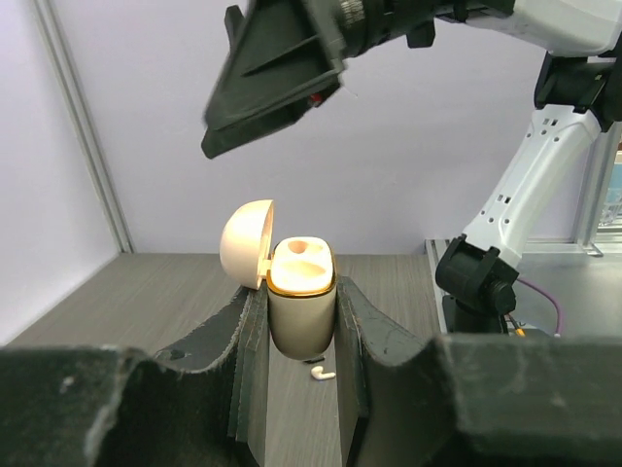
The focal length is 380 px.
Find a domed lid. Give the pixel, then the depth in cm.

<245, 243>, 11.7 cm

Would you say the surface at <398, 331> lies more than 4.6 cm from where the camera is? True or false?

true

